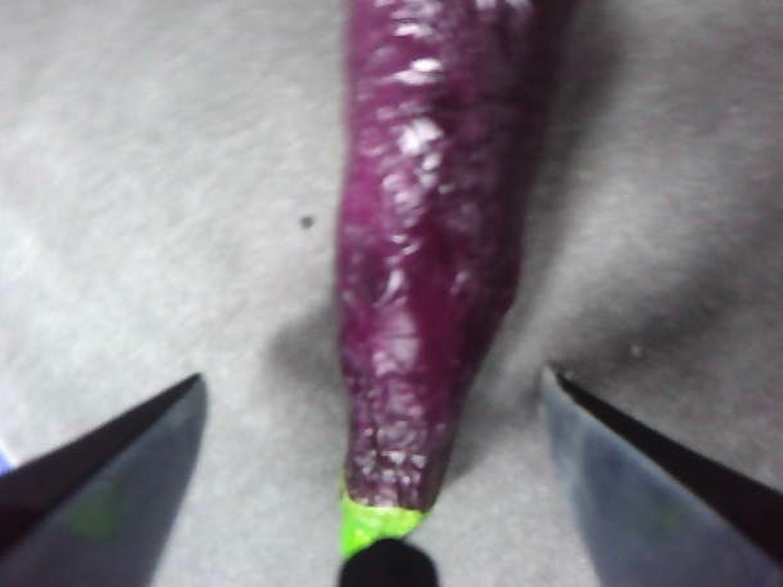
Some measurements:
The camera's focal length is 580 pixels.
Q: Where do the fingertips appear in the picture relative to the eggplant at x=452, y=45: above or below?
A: Below
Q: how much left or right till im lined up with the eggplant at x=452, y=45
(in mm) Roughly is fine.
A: Right: 10 millimetres
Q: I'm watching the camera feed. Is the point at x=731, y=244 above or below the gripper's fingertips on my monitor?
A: Above
